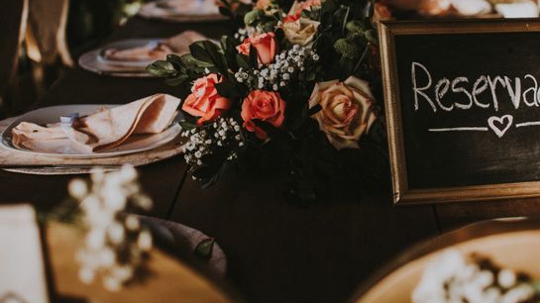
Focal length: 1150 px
- Please report the distance between the lens and the beige napkin at pixel column 99, row 128.
- Around 1.89 metres
- Camera distance of the chalkboard sign?
- Around 1.73 metres
- The floral centerpiece closer than 4.2 metres to the lens?
- Yes
- Does the place setting at pixel column 136, row 54 sit beyond the 1.7 metres mark from the camera?
- Yes
- Please tell me the depth of the baby's breath sprig at pixel column 280, row 69 as seen from the camera.
- Around 1.78 metres
- What's the depth of the white plate at pixel column 183, row 16 in this frame?
- Around 3.02 metres
- Measure the floral centerpiece at pixel column 292, row 68 to the white plate at pixel column 183, row 16, straight line.
- Around 1.29 metres
- Distance, the baby's breath sprig at pixel column 280, row 69 to the place setting at pixel column 136, row 54?
- Around 0.75 metres
